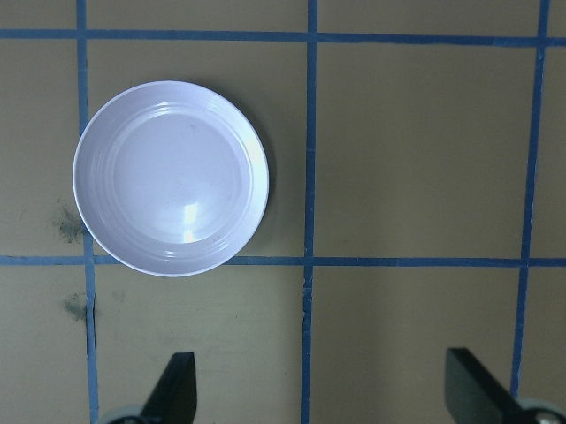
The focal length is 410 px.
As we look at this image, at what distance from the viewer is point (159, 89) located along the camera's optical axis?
1.357ft

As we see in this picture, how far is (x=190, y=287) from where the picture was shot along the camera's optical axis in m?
0.455

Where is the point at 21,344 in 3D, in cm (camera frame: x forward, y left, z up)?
(45.9, 30.1, -15.3)

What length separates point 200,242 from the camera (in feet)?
1.460

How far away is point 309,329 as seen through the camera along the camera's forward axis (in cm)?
46.1

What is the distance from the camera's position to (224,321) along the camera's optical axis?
0.459m

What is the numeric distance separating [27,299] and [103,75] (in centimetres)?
26.2

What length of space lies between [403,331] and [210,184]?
0.891 ft

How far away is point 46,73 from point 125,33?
9.4 centimetres

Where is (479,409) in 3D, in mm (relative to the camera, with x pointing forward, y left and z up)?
(118, -56, -58)

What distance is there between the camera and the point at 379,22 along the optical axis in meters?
0.429

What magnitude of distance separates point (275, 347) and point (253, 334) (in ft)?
0.096

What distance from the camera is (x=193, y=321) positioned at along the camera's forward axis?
1.505 ft

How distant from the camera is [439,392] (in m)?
0.470

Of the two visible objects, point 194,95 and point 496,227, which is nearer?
point 194,95

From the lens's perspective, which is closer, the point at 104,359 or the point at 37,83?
the point at 37,83

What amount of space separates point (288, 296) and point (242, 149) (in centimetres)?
17.0

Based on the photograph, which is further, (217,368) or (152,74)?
(217,368)

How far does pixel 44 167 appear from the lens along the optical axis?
0.439 m

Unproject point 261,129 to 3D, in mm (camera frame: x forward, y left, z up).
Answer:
(438, 29, 86)

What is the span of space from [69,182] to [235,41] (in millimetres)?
234
